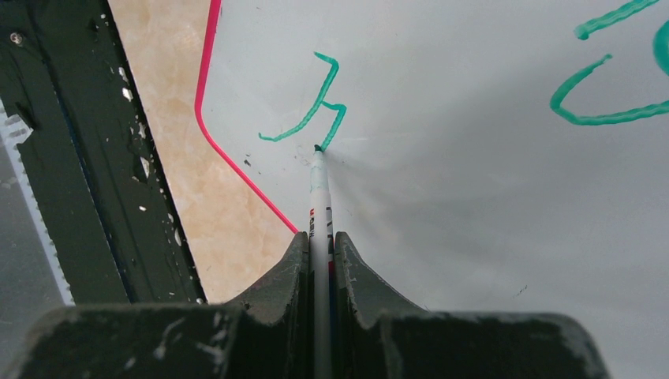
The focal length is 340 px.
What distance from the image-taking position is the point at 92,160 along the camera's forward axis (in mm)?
288

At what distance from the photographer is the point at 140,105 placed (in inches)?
11.05

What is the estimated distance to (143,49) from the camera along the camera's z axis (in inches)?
10.80

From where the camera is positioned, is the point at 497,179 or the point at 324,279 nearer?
the point at 324,279

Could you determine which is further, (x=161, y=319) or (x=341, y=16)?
(x=341, y=16)

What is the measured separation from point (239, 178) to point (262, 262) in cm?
7.3

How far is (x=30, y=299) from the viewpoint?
311mm

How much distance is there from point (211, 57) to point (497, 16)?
0.497ft

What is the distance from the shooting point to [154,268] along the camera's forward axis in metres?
0.295

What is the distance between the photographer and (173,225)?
0.290 meters

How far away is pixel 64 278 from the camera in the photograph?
304mm

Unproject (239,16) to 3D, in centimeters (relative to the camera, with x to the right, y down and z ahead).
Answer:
(-4.6, -8.4, 16.1)

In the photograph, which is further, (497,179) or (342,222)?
(342,222)

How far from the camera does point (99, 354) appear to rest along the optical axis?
0.101 feet

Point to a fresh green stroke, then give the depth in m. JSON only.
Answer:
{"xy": [312, 110], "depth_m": 0.170}

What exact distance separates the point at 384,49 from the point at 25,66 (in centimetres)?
31.9

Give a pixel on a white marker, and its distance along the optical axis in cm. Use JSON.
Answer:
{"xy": [319, 205], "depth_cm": 14.8}

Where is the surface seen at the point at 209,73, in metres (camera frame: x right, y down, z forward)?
(-0.075, -0.071, 0.202)
